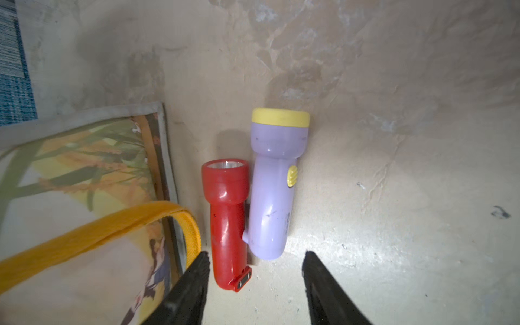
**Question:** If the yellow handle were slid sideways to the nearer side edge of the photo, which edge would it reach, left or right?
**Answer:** Left.

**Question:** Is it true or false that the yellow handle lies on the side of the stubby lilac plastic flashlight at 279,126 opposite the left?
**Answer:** False.

